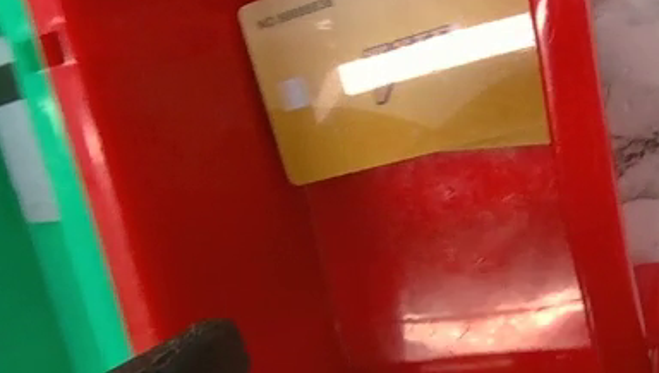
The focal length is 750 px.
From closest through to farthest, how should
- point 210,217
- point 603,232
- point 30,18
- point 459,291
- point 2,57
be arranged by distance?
point 603,232 < point 30,18 < point 210,217 < point 459,291 < point 2,57

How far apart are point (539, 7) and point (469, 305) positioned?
0.397 feet

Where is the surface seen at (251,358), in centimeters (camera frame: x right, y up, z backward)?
(-2.1, -4.8, -21.1)

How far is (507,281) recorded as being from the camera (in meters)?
0.222

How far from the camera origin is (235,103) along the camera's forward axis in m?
0.219

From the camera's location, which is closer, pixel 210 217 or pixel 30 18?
pixel 30 18

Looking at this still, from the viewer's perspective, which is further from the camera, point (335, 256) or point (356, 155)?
point (335, 256)

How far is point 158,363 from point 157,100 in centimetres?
8.9

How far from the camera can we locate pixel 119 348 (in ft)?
0.628

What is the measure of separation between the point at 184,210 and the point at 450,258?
0.082 m

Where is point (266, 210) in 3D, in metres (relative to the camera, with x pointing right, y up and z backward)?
(-0.017, -0.007, -0.227)

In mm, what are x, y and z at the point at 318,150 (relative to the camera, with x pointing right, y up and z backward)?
(-2, 10, -217)

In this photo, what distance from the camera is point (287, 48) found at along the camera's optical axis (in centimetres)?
21.1

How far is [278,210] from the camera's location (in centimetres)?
23.2

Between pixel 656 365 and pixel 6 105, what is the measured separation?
0.240 m

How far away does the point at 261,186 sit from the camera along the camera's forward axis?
0.226m

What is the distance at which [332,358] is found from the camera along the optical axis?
0.247 m

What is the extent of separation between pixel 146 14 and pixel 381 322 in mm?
116

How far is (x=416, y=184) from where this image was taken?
23.0cm

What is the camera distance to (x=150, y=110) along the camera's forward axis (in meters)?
0.192

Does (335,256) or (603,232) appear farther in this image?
(335,256)

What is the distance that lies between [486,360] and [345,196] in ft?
0.226

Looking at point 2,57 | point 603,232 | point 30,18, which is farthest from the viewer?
point 2,57
